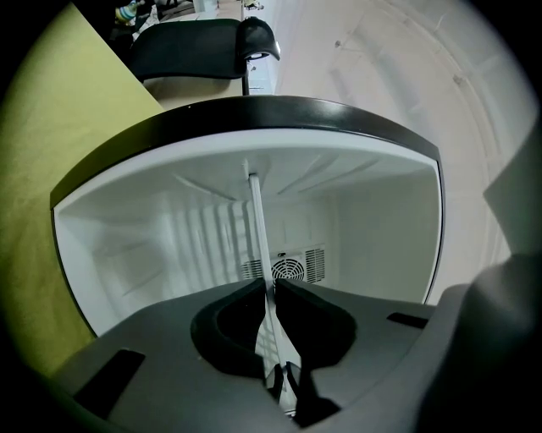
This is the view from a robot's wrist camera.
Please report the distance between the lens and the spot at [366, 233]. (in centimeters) 20.2
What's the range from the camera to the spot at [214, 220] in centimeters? 24.7
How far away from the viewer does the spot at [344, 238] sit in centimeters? 26.3
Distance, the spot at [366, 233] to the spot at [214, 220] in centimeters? 29.4
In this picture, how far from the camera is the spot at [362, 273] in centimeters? 21.3
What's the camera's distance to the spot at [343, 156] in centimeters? 6.9
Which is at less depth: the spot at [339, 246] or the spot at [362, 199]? spot at [362, 199]
